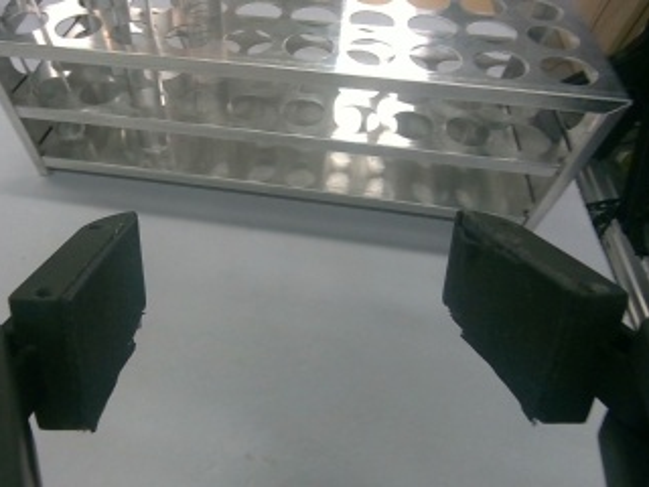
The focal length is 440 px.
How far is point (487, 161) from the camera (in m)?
0.17
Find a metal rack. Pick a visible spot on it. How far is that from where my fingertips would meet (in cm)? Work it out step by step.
Where the fingertips would meet: at (298, 269), depth ≈ 11.2 cm
Metal rack: at (433, 106), depth ≈ 16.4 cm
Ahead = object depth − fingertip depth = 16.4 − 11.2 = 5.2 cm
Right of the fingertips ≈ 5.4 cm
Down from the fingertips ≈ -5.8 cm
Straight-line distance = √(ahead² + right² + down²) = √(5.2² + 5.4² + (-5.8)²) = 9.5 cm
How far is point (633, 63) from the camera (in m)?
1.02
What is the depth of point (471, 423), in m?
0.16
